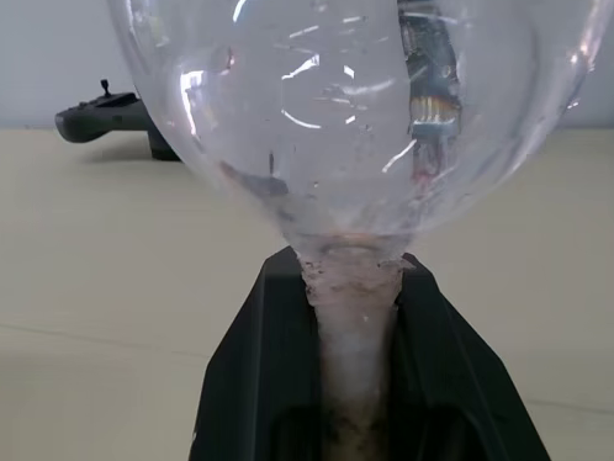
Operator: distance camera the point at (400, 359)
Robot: 0.064 m
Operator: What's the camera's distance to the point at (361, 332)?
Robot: 0.067 m
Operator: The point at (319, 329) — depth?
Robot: 0.067 m
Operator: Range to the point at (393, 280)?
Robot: 0.069 m
